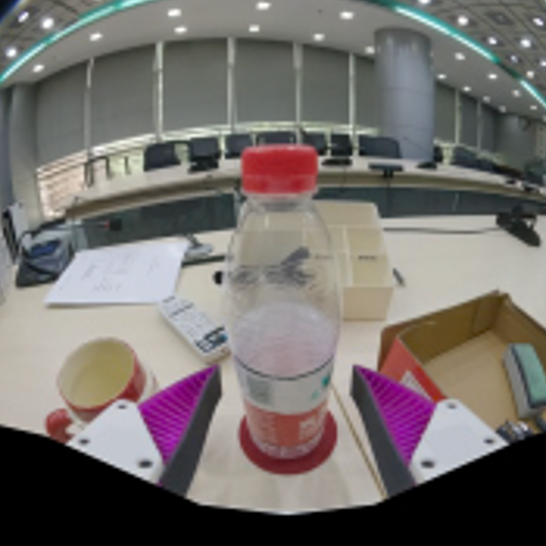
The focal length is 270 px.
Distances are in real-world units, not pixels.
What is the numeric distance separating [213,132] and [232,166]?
10.711ft

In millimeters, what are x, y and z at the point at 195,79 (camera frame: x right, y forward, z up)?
(-1434, 3744, 3376)

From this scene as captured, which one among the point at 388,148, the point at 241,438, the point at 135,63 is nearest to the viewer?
the point at 241,438

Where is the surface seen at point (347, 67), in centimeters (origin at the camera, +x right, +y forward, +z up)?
(152.1, 438.2, 437.7)

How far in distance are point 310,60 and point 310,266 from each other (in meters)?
5.86

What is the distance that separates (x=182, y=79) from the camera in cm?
366.7

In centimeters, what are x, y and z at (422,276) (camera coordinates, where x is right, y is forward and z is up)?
(27.6, 45.1, -0.7)

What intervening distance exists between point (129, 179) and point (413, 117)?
12.320 feet

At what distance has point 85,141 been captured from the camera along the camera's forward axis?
11.470 ft

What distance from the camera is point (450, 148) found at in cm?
566.9

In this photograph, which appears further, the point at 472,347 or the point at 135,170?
the point at 135,170

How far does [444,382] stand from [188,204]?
1901 mm

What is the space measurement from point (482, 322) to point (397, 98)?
4152 millimetres

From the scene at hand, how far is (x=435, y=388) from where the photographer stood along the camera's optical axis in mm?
169

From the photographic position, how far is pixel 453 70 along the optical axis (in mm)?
3576

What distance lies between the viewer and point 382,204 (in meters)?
1.90

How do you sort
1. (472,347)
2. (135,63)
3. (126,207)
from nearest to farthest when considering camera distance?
(472,347) → (126,207) → (135,63)

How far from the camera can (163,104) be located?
3.78 m

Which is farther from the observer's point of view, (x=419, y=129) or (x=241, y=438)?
(x=419, y=129)

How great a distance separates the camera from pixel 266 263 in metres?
0.11

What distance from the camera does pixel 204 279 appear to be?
1.523 feet

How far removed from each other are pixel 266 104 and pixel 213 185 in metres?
3.88
